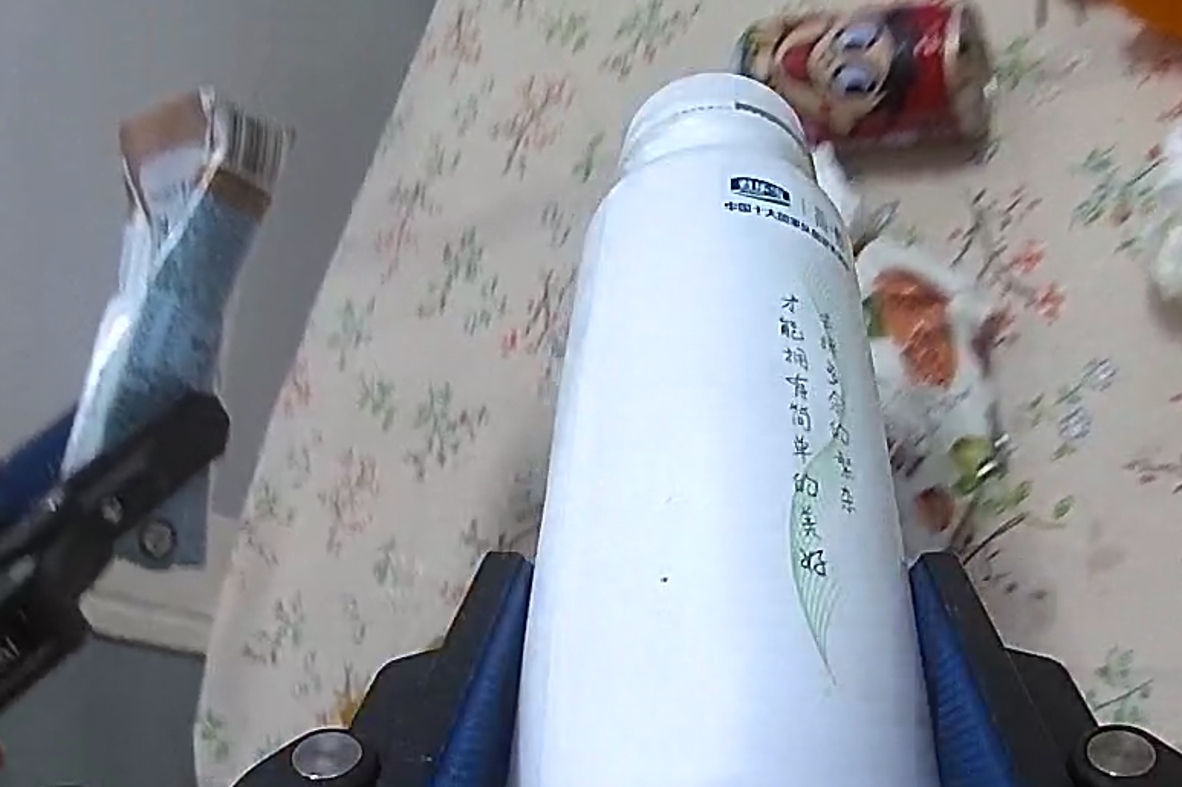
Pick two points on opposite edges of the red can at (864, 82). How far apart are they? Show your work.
Physical size ≈ 5.0 cm
Edge pixels: (863, 8), (865, 145)
Apparent size = √((865 − 863)² + (145 − 8)²) = 137 px
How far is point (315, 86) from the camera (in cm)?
65.6
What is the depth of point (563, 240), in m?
0.432
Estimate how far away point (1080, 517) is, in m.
0.271
